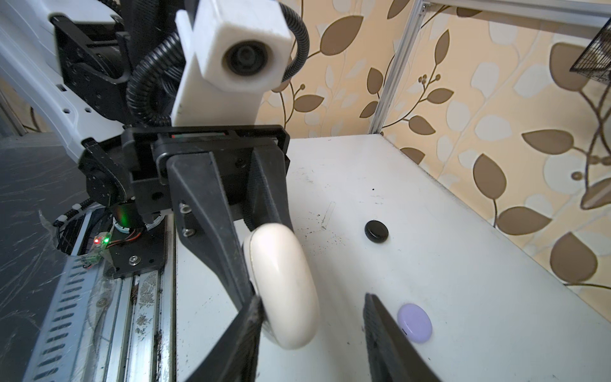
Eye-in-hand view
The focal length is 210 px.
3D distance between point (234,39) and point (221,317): 12.6 inches
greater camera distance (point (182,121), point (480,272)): point (480,272)
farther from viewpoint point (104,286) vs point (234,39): point (104,286)
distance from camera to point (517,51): 19.6 inches
